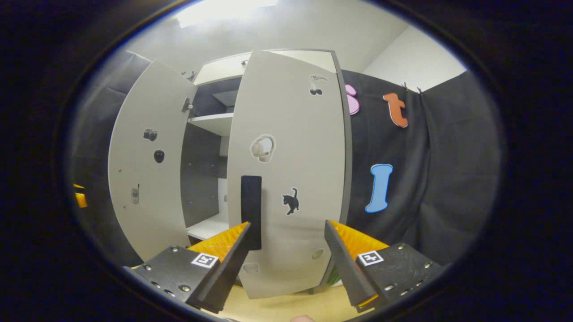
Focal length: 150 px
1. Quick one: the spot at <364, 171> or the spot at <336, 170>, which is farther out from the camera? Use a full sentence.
Between the spot at <336, 170> and the spot at <364, 171>, the one lying at greater depth is the spot at <364, 171>.
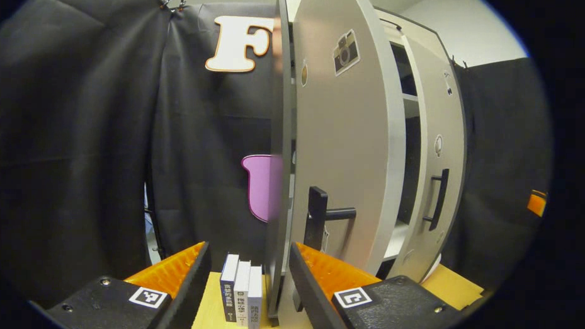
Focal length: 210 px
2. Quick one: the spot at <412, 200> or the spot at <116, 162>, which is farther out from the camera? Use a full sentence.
Between the spot at <116, 162> and the spot at <412, 200>, the one lying at greater depth is the spot at <412, 200>.
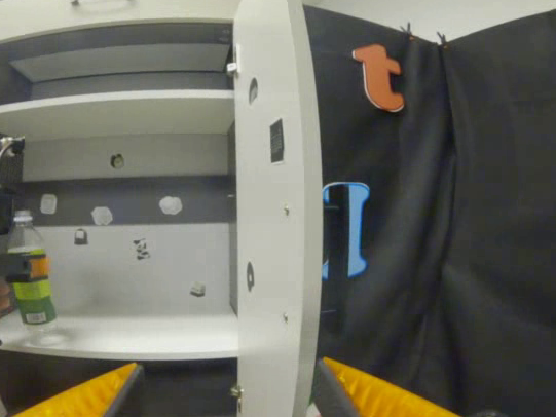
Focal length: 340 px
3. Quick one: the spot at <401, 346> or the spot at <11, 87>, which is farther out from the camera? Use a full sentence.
Between the spot at <11, 87> and the spot at <401, 346>, the one lying at greater depth is the spot at <401, 346>.
